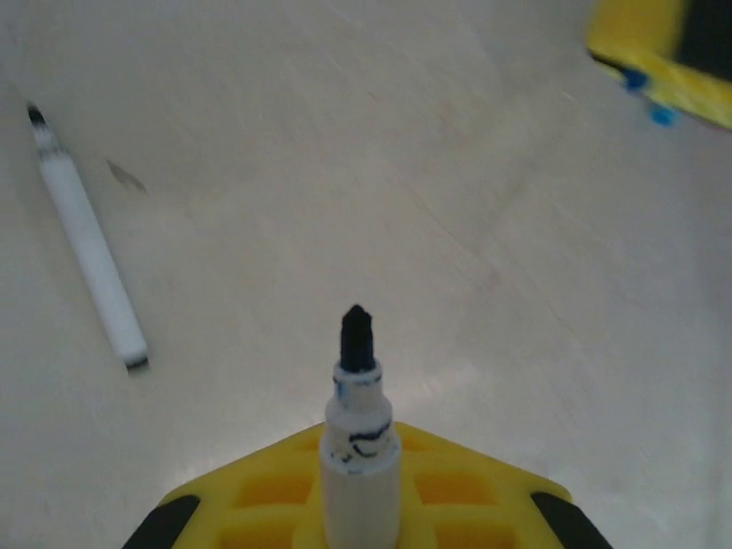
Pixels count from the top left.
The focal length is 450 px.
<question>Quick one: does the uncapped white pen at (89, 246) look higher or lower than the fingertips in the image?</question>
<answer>In the image, the uncapped white pen at (89, 246) appears higher than the fingertips.</answer>
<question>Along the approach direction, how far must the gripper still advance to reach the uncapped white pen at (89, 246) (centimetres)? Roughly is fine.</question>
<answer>7 cm or so.</answer>
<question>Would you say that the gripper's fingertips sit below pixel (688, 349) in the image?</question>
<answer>Yes.</answer>
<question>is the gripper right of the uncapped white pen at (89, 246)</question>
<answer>Yes</answer>
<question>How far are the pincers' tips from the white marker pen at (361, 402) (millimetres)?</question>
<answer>I estimate 45 mm.</answer>
